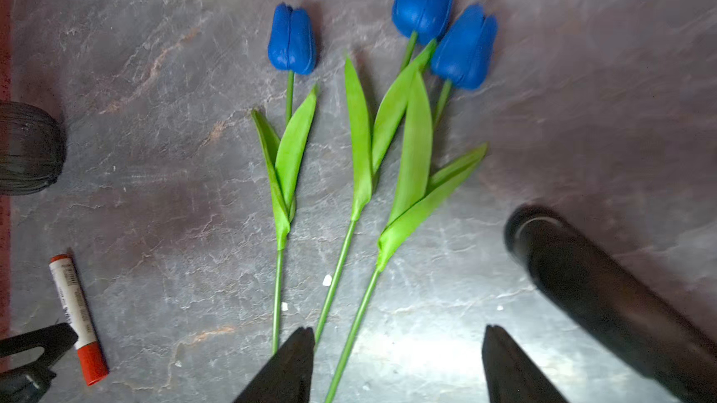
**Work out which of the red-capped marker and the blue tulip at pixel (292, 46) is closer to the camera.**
The blue tulip

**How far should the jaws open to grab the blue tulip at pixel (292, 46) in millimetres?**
~31 millimetres

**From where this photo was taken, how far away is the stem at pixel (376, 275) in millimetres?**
~199 millimetres

